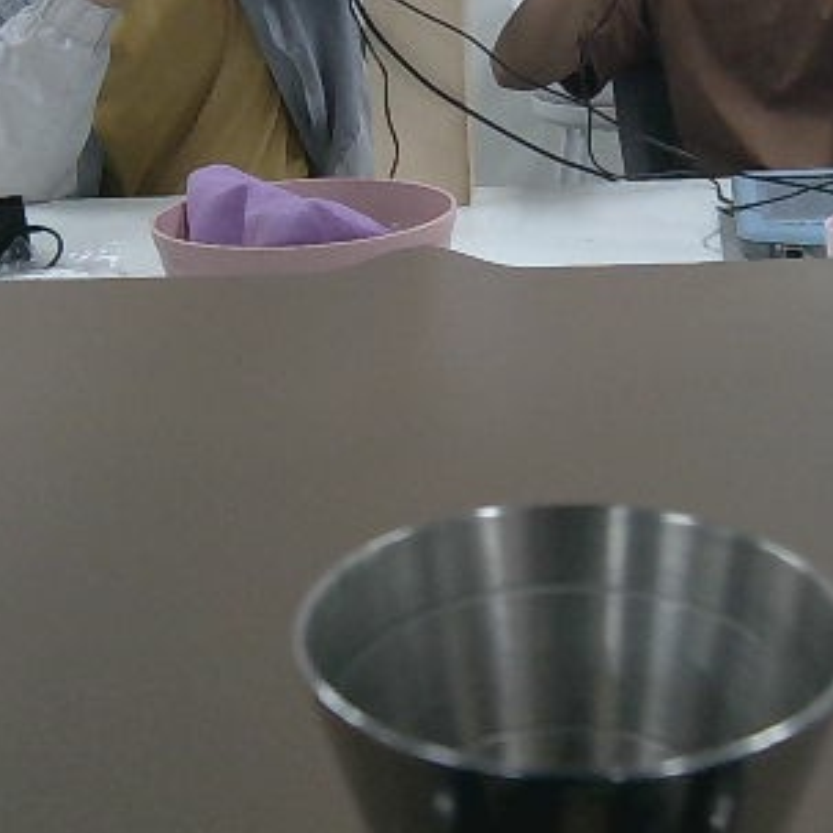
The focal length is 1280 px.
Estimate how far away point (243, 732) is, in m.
0.291
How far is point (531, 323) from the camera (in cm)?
56.2
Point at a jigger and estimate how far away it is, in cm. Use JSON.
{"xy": [581, 699], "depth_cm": 19.7}
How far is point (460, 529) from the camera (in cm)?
20.3
